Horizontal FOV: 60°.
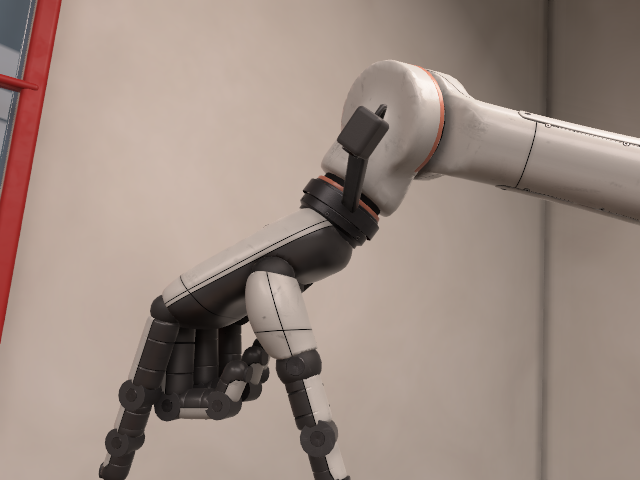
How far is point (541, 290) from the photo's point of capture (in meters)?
1.826

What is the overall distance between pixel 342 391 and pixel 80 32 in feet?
3.215

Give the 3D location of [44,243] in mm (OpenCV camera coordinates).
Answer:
(-511, 6, 1028)

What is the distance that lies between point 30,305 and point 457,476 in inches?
46.51

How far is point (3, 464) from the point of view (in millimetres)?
959

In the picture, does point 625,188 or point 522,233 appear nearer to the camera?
point 625,188

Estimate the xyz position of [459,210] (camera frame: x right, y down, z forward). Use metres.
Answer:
(0.415, -0.088, 1.649)

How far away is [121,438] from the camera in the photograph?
1.307 ft

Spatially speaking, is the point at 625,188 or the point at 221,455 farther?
the point at 221,455

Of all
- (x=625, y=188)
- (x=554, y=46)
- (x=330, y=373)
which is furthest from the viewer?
(x=554, y=46)

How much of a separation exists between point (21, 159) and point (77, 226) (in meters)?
0.168

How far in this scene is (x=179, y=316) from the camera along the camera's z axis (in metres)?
0.397

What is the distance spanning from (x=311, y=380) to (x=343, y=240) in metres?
0.104

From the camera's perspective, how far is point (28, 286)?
1007 millimetres

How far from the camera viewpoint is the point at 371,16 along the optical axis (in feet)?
5.025

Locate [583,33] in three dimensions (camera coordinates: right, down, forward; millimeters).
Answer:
(886, -695, 1865)

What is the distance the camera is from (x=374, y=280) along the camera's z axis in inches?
56.94

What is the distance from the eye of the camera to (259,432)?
1227 millimetres

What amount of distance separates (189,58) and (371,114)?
1.020 metres

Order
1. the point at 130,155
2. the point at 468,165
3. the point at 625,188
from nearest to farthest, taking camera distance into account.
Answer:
1. the point at 625,188
2. the point at 468,165
3. the point at 130,155

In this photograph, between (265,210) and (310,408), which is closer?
(310,408)

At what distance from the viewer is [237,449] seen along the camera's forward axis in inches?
47.04

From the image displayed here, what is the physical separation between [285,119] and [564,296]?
3.510 ft
